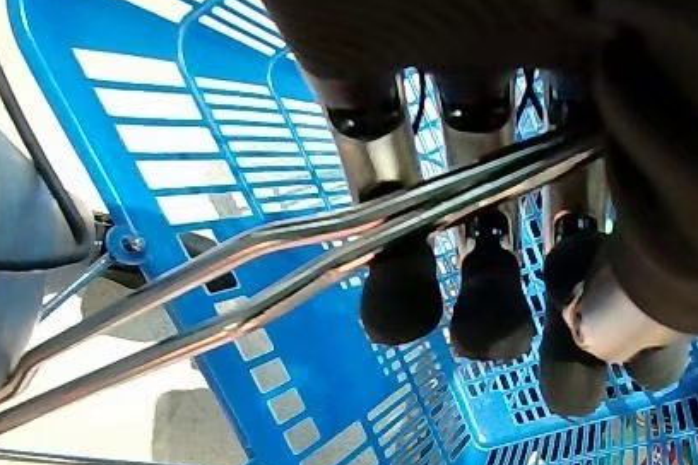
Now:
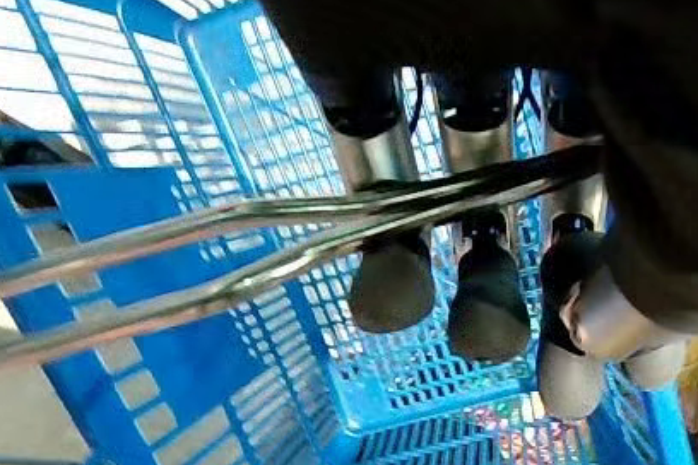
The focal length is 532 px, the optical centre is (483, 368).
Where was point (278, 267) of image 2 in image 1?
moved
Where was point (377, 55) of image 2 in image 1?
on the gripper
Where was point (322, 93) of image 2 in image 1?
on the gripper
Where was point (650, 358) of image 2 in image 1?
moved
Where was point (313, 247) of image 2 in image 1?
moved
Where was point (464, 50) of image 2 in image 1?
on the gripper
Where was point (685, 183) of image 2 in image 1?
on the gripper
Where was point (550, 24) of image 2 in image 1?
on the gripper
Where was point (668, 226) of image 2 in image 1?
on the gripper
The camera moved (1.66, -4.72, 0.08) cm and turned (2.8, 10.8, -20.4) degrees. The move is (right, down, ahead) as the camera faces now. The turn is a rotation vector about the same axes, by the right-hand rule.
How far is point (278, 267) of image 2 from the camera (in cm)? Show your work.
Same point in image 1: it moved, so can't triangulate
Estimated depth ≈ 11.0 cm
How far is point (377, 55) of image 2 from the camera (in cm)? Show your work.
Same point in image 1: it moves with the camera, so can't triangulate
Estimated depth ≈ 7.7 cm
